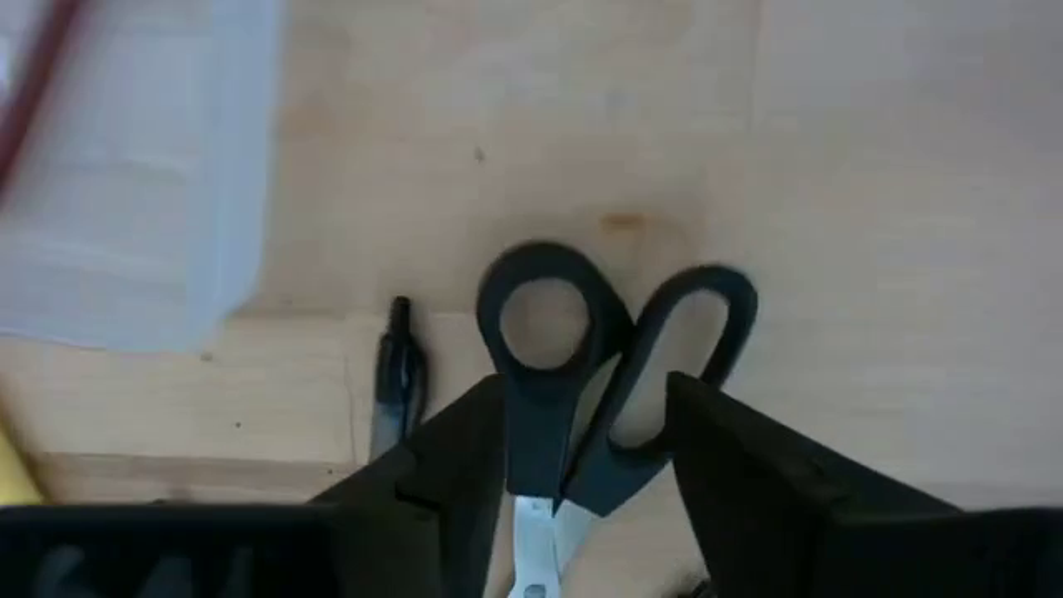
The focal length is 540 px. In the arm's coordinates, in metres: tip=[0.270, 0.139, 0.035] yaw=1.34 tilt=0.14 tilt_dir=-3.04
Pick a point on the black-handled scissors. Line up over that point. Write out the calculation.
Black-handled scissors: pixel (542, 429)
Going straight down, the gripper lands at: (581, 350)
Offset right in the image ≈ -0.010 m
Offset up in the image ≈ -0.021 m
Image right, in the arm's axes = (cos(yaw), sin(yaw)) = (cos(1.34), sin(1.34)) = (0.229, 0.973)
Image up, in the arm's axes = (-sin(yaw), cos(yaw)) = (-0.973, 0.229)
Move = offset right × image right + offset up × image up = -0.010 × (0.229, 0.973) + (-0.021) × (-0.973, 0.229) = (0.018, -0.015) m
New position = tip + move = (0.270, 0.139) + (0.018, -0.015) = (0.288, 0.124) m
Length of the move = √(0.018² + (-0.015)²) = 0.023 m
Lined up before the move (within 0.02 m)? 0.023 ≥ 0.02, so no
